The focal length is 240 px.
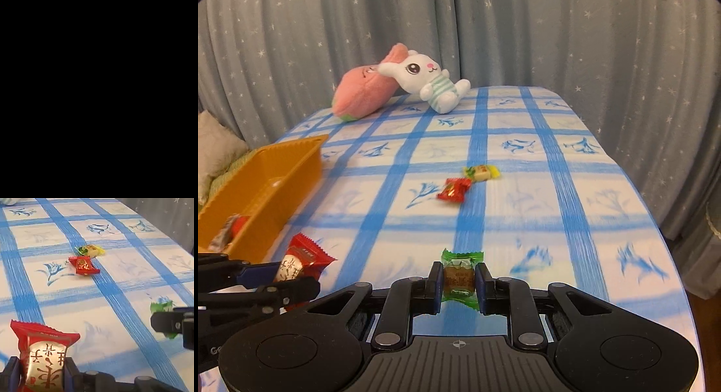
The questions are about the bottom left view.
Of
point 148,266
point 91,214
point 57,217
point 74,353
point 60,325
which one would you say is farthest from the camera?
point 91,214

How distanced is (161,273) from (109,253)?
9.3 cm

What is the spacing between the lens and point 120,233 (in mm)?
464

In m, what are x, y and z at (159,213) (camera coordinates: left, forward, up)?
(-0.329, 1.133, 0.402)

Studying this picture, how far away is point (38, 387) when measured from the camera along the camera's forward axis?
12.8cm

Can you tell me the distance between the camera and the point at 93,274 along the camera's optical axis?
13.15 inches

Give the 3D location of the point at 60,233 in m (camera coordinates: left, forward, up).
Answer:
(0.063, 0.421, 0.112)

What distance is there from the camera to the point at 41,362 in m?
0.133

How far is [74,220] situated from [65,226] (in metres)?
0.035

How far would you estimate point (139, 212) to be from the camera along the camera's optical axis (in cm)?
112.8

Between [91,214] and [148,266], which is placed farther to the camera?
[91,214]

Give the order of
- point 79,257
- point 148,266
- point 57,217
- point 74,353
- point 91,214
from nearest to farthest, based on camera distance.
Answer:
point 74,353 → point 79,257 → point 148,266 → point 57,217 → point 91,214

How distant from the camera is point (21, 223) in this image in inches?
16.98

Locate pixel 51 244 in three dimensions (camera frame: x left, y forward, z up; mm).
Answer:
(73, 387, 85)

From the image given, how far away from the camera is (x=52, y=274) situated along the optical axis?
1.074 feet

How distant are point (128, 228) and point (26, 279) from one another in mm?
269

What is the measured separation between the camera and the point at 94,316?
28.3cm

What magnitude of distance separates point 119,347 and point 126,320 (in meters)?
0.044

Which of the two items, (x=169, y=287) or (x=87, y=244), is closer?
(x=169, y=287)

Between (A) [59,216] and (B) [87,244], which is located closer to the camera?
(B) [87,244]

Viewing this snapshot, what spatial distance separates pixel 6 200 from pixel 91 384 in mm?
494

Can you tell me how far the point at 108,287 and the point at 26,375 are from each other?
21.7cm

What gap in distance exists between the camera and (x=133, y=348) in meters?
0.257
